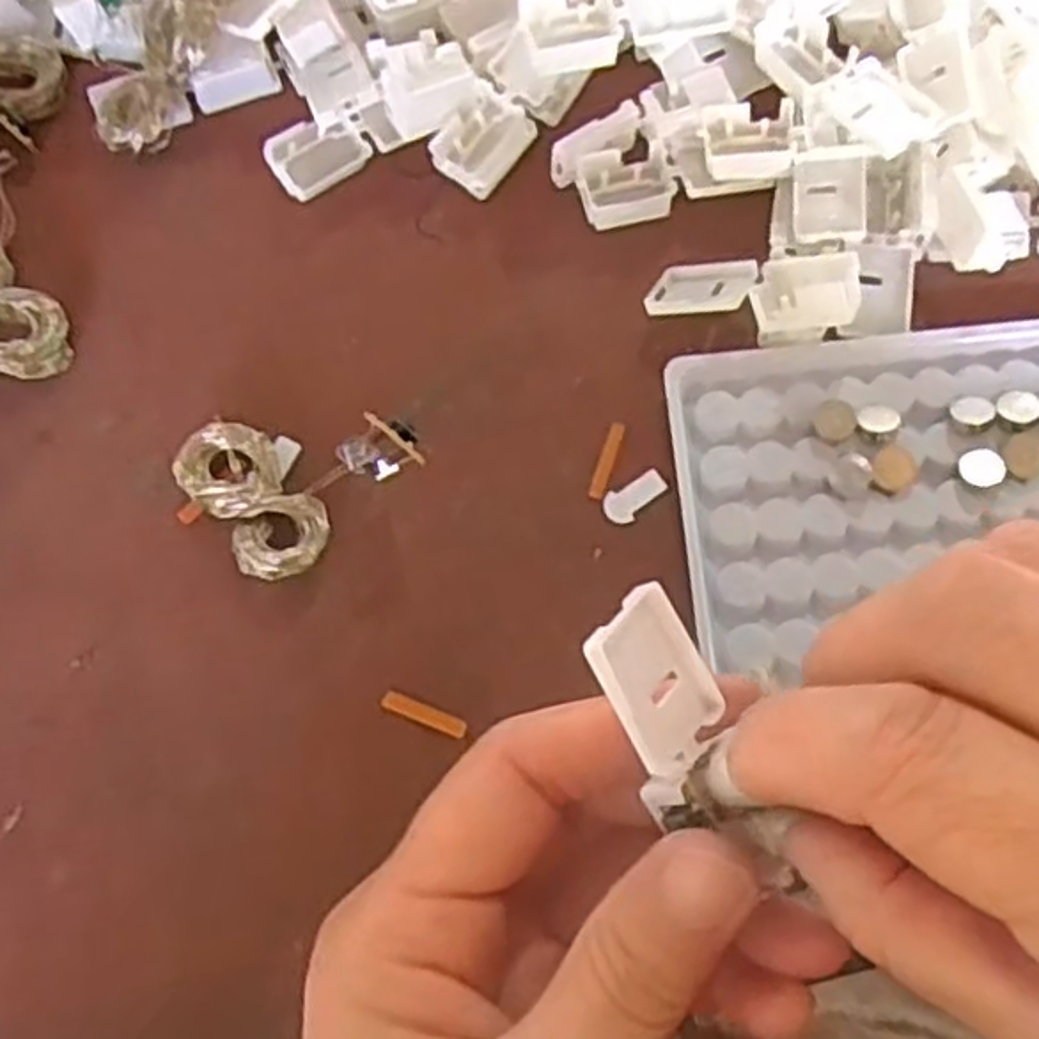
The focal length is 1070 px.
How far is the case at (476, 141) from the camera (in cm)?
30.9
